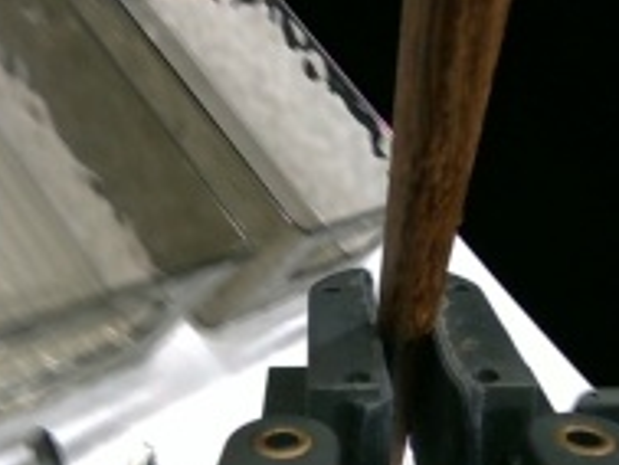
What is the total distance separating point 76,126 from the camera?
1.014 feet

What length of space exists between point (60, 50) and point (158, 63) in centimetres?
4.0

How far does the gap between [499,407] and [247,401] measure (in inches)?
10.29

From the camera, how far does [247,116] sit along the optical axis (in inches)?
18.87

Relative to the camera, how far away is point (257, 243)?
0.995 ft

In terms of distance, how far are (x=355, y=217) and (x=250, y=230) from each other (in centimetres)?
5.2

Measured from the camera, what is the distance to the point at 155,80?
31.5 cm

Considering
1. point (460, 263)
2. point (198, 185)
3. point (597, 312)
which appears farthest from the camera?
point (597, 312)

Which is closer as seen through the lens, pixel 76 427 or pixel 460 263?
pixel 76 427

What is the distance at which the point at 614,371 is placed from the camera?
44.11 inches

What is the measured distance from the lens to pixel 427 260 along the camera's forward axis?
0.079 meters

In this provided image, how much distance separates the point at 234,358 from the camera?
33.6 centimetres

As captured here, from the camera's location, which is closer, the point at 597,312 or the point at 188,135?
the point at 188,135

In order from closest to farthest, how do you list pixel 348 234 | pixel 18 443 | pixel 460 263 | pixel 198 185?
pixel 18 443
pixel 198 185
pixel 348 234
pixel 460 263

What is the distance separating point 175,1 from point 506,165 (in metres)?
0.758

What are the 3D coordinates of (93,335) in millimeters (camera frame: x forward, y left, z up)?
(228, 69, -33)

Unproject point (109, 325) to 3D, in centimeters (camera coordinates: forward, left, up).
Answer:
(22.9, 6.4, -3.0)

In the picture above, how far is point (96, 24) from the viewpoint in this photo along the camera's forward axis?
0.325 metres

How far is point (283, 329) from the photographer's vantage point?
1.225 ft

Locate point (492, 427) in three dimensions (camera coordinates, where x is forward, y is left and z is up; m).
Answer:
(0.073, -0.019, -0.020)

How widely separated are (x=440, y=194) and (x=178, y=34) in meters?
0.460

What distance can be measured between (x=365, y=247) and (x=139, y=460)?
0.190 meters
